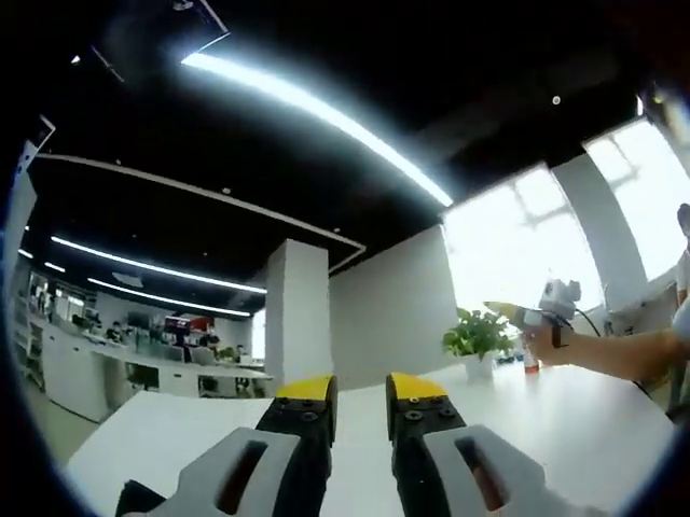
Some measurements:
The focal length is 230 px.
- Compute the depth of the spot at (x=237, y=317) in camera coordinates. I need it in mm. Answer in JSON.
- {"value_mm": 5673}
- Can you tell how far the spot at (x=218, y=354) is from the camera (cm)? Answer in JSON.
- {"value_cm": 449}
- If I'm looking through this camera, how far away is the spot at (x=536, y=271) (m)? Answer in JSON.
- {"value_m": 1.90}
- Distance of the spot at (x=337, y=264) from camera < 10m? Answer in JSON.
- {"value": true}
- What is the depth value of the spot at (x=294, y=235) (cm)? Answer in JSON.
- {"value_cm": 354}
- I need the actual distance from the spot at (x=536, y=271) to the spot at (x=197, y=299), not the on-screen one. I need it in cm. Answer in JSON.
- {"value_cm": 725}
